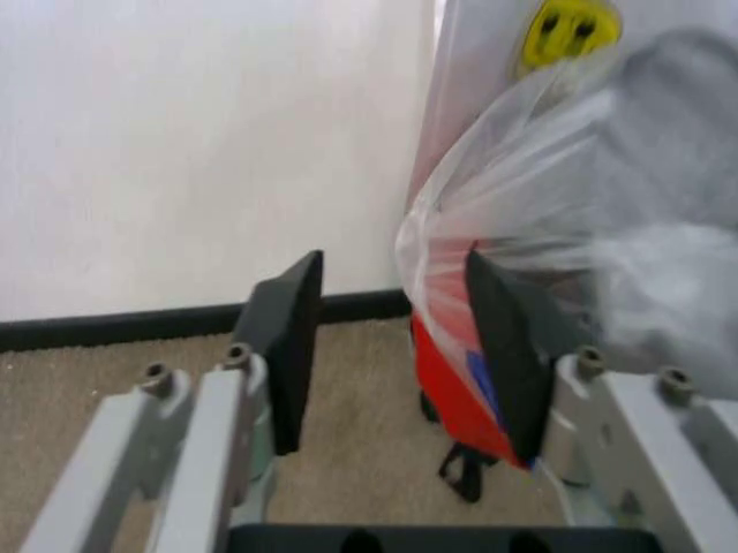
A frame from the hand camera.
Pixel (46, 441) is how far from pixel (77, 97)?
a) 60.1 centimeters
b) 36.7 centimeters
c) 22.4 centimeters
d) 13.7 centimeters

b) 36.7 centimeters

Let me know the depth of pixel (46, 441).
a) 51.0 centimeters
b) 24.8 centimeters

a) 51.0 centimeters

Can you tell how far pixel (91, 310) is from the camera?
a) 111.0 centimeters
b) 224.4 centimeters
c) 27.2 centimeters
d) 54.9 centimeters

d) 54.9 centimeters

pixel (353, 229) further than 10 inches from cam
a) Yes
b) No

a) Yes

